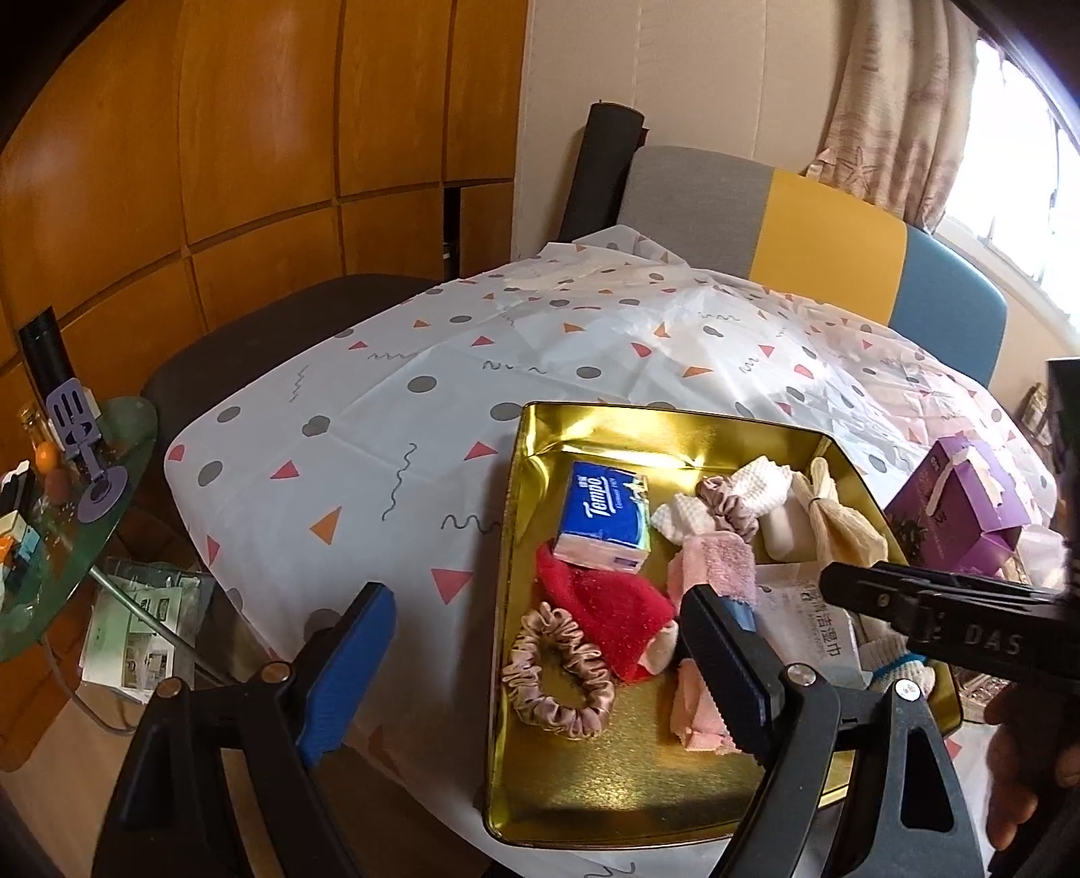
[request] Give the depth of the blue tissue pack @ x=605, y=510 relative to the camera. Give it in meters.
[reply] 0.240 m
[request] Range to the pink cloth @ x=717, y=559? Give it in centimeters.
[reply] 21.3 cm
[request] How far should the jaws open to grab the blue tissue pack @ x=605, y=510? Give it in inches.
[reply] 2.0 in
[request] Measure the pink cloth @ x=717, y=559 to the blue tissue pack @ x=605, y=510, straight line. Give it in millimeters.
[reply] 72 mm
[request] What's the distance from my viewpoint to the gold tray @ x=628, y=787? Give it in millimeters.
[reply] 155 mm
